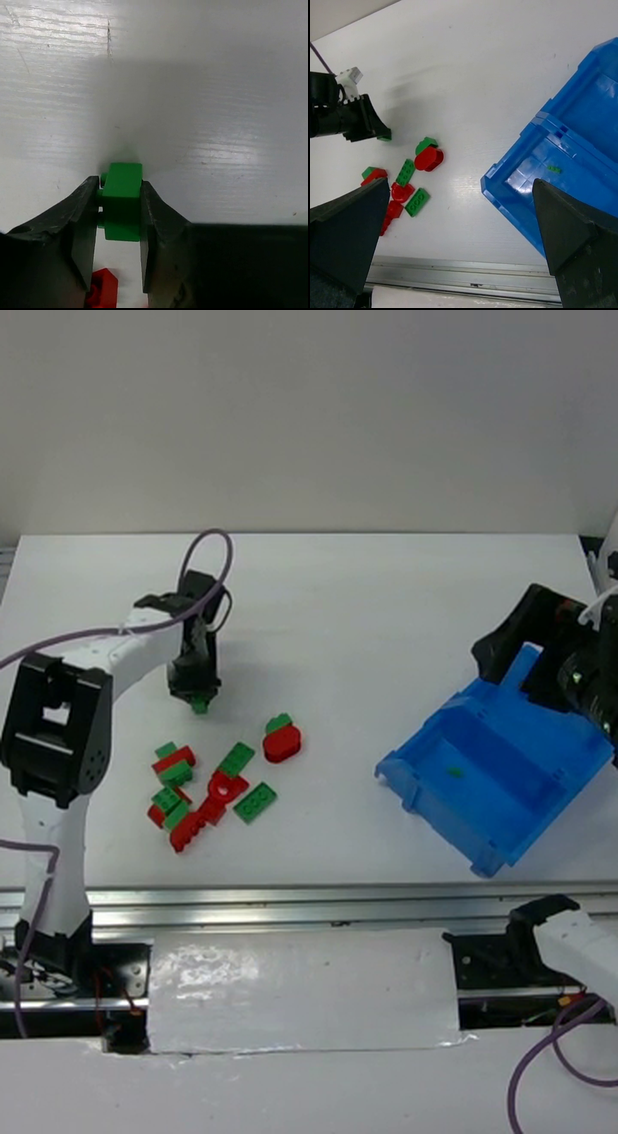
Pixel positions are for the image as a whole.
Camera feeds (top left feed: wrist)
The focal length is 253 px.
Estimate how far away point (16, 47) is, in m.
0.122
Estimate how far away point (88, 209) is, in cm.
10.3
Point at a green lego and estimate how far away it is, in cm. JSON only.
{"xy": [122, 199], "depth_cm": 12.5}
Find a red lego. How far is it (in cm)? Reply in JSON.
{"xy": [102, 288], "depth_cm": 19.1}
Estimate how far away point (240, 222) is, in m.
0.174
